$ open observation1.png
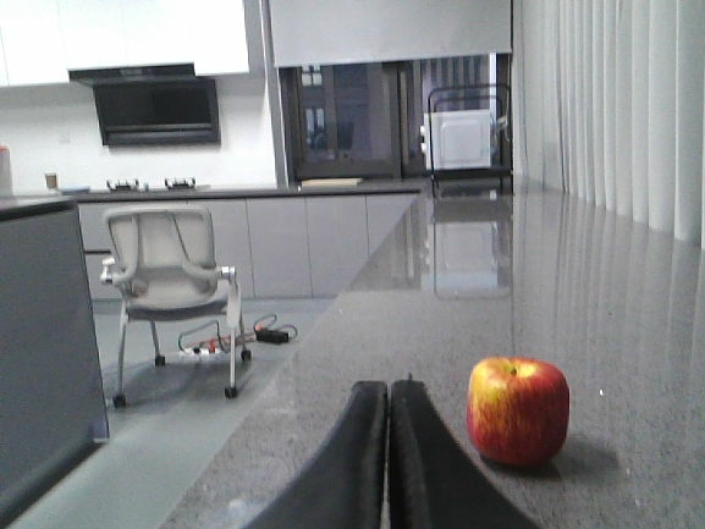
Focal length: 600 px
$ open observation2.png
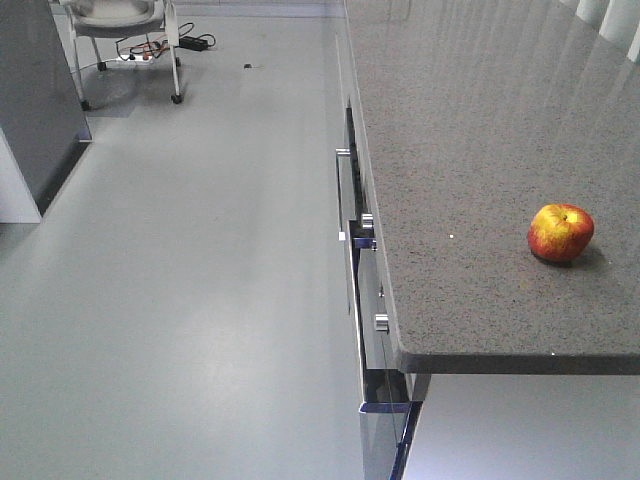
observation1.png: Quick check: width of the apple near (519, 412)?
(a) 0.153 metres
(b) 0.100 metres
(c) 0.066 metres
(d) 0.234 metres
c
